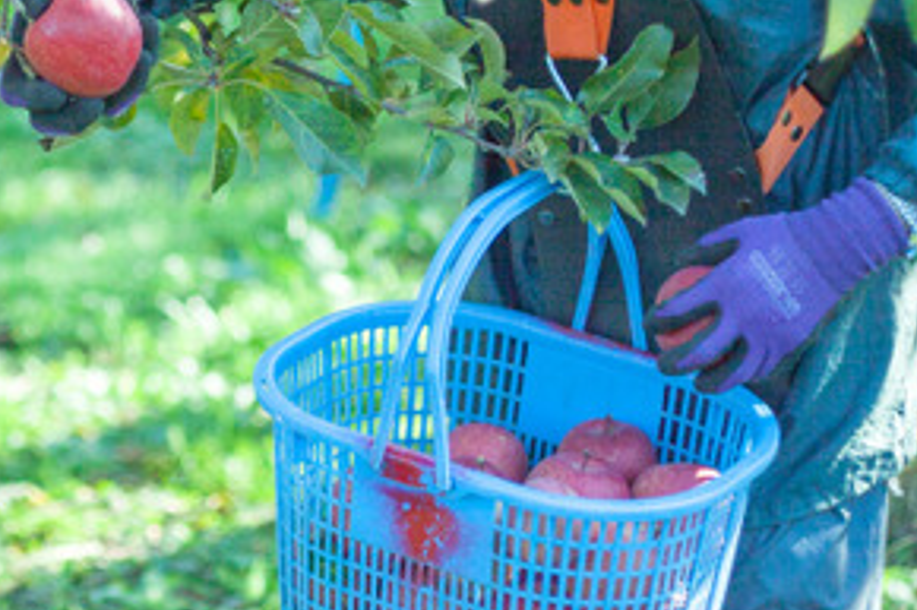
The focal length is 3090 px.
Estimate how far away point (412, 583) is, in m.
2.506
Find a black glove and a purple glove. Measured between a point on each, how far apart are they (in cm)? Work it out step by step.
Black glove: at (26, 7), depth ≈ 241.3 cm
Purple glove: at (776, 282), depth ≈ 246.8 cm
Difference across the image ≈ 63.4 cm
Depth difference = 246.8 − 241.3 = 5.5 cm
Distance = √(difference across the image² + depth difference²) = √(63.4² + 5.5²) = 63.6 cm
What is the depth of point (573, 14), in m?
2.581
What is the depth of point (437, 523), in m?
2.463
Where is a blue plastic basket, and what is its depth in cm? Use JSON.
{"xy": [485, 535], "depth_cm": 243.7}
